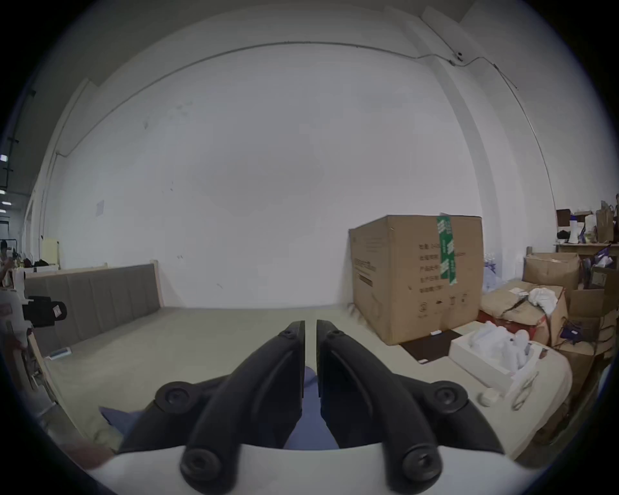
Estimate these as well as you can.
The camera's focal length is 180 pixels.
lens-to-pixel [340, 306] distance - 1129 millimetres.
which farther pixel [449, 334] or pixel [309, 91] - Pixel [309, 91].
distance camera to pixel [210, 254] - 1187 millimetres.
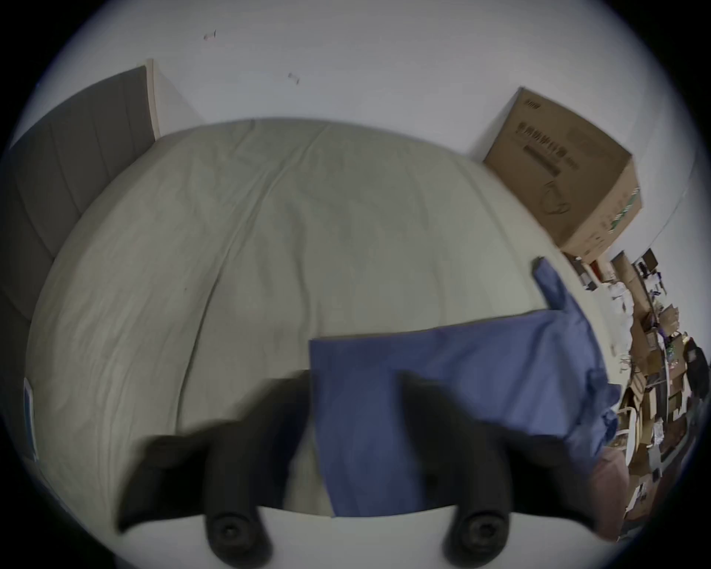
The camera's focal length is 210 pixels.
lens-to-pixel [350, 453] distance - 119 millimetres.
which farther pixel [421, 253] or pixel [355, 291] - Pixel [421, 253].
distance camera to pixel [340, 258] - 250 millimetres.
